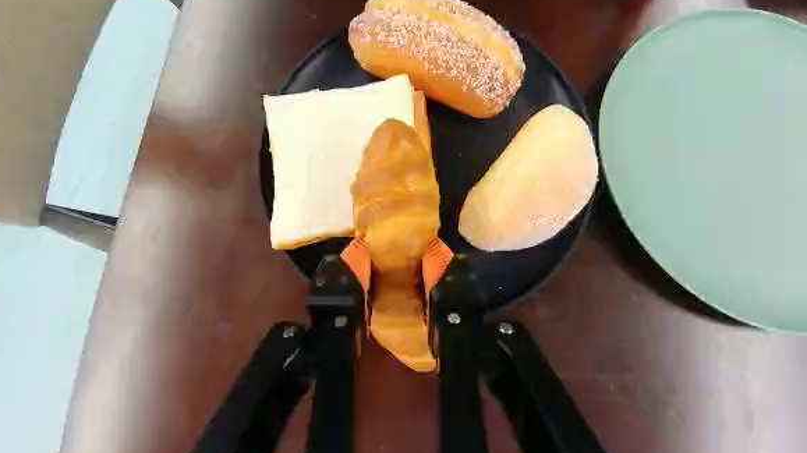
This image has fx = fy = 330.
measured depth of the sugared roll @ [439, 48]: 22.7 cm.
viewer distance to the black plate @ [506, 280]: 23.4 cm.
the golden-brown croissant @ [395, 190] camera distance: 17.1 cm.
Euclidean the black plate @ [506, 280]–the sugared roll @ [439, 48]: 16.8 cm.
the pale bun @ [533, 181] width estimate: 6.2 cm.
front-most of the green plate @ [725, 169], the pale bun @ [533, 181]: The pale bun.
